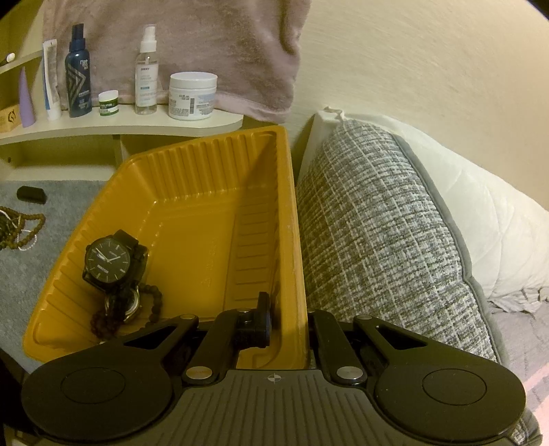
If I'm looking through this camera, how far away is the spot at x=62, y=301? Measure in inches. Use a full sentence.
The depth of the spot at x=62, y=301 is 5.4 inches.
If I'm looking through this camera, how far away is the spot at x=433, y=44? Measure in inches. Use a full sentence.
The depth of the spot at x=433, y=44 is 11.1 inches.
If I'm looking through this camera, how far away is the spot at x=255, y=318? Measure in inches. Use a full sentence.
The depth of the spot at x=255, y=318 is 3.7 inches.
If I'm looking through this camera, how far away is the spot at x=61, y=161? Measure in inches. Use a full sentence.
The depth of the spot at x=61, y=161 is 13.4 inches.
If I'm looking through this camera, how far away is the spot at x=316, y=218? Measure in inches. Use a full sentence.
The depth of the spot at x=316, y=218 is 10.0 inches.
If I'm looking through this camera, how far away is the spot at x=211, y=171? Measure in inches. Use a full sentence.
The depth of the spot at x=211, y=171 is 11.0 inches.
